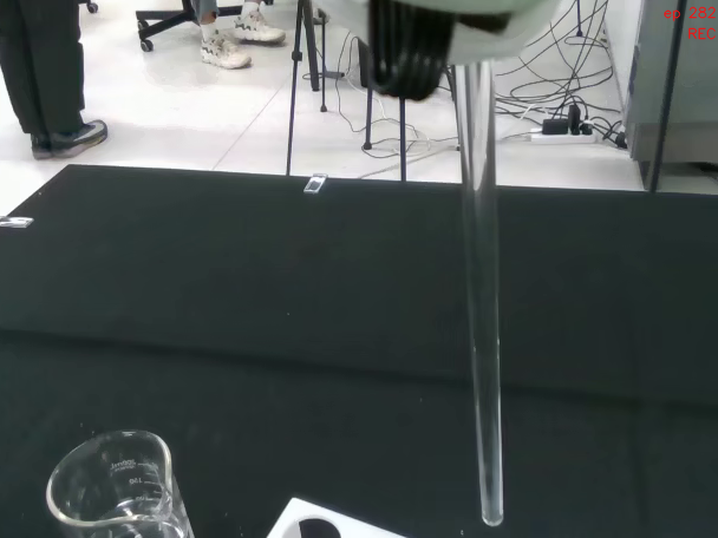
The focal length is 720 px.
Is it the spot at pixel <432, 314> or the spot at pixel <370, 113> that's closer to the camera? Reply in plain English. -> I'd say the spot at pixel <432, 314>.
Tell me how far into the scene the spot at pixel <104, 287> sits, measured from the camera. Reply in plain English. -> Approximately 0.73 m.
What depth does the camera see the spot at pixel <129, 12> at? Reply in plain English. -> The camera is 4.42 m from the spot at pixel <129, 12>.
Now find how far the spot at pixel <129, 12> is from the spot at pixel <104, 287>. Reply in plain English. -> Estimated: 4.17 m.
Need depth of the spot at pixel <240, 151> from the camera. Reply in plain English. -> 2.75 m or so.
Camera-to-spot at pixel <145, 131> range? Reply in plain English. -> It's 2.95 m away.
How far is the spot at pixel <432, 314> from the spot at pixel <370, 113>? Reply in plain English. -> roughly 2.13 m
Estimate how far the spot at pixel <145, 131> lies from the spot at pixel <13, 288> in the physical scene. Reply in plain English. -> Around 2.35 m, point to point.
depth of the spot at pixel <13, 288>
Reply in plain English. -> Roughly 0.73 m.
